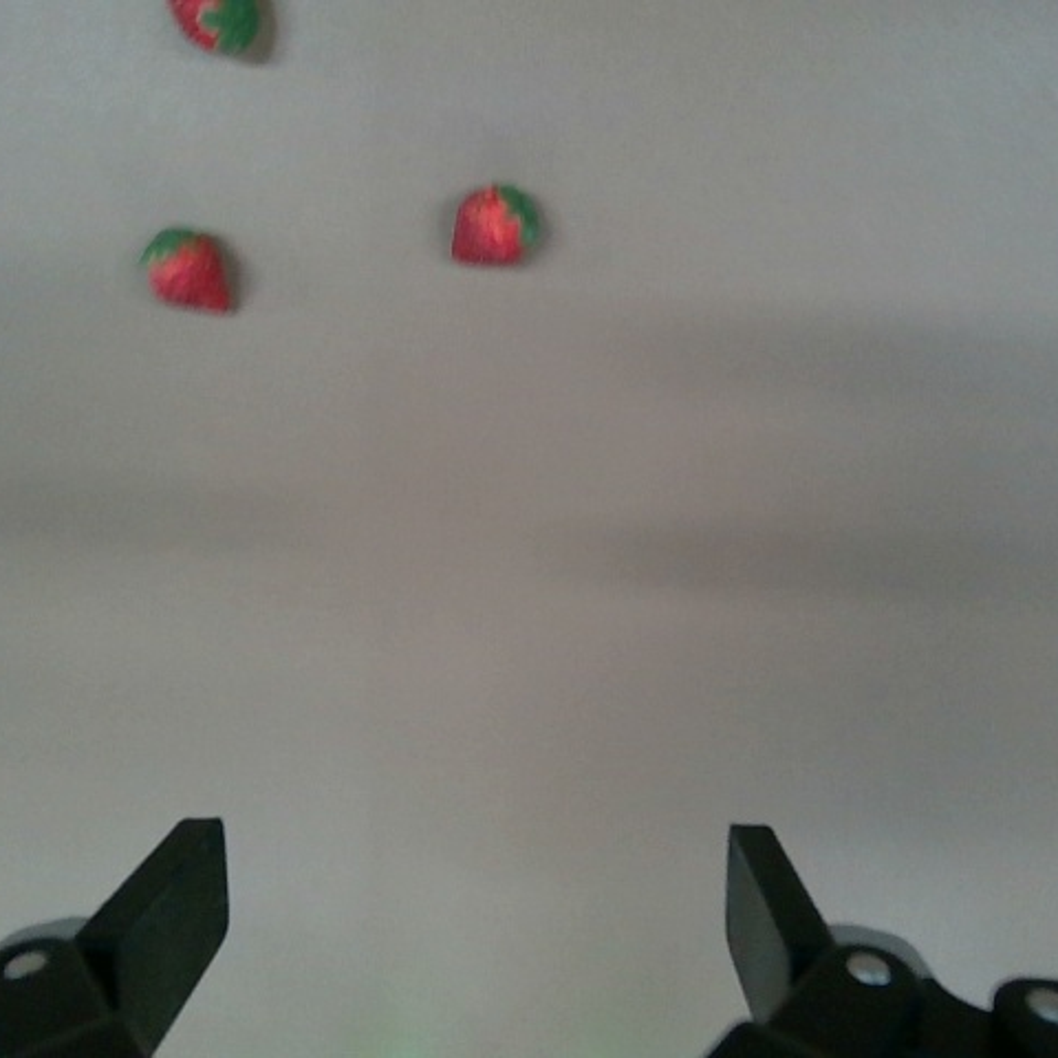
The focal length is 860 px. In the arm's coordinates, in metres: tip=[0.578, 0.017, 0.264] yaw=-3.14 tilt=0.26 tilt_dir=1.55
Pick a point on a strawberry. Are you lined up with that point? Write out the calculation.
Strawberry: pixel (499, 221)
Spot straight below the gripper: (516, 451)
Offset right in the image ≈ -0.004 m
Offset up in the image ≈ 0.106 m
Image right, in the arm's axes = (cos(yaw), sin(yaw)) = (cos(-3.14), sin(-3.14)) = (-1.000, -0.002)
Image up, in the arm's axes = (-sin(yaw), cos(yaw)) = (0.002, -1.000)
Move = offset right * image right + offset up * image up = -0.004 * (-1.000, -0.002) + 0.106 * (0.002, -1.000) = (0.004, -0.106) m
New position = tip + move = (0.578, 0.017) + (0.004, -0.106) = (0.582, -0.089) m
Distance to move = sqrt(0.004^2 + (-0.106)^2) = 0.106 m
Lined up (within 0.02 m)? 0.106 >= 0.02, so no
